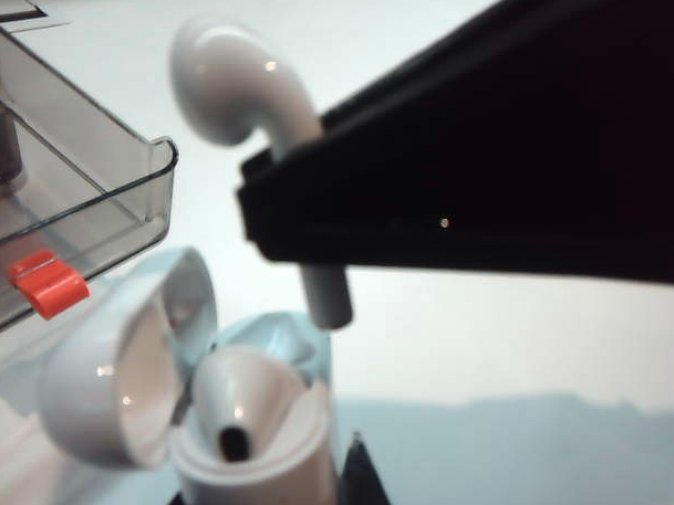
Report the depth value at the point at [103, 293]. Give it in metres. Just the number.
=> 0.257
Point to a wireless earphone. Don't guess: give 'null' if it isn't shown.
=> [238, 79]
Report the depth value at the case at [255, 438]. Give it in metres. Just the number. Don't guess: give 'null' if it isn't shown.
=> 0.061
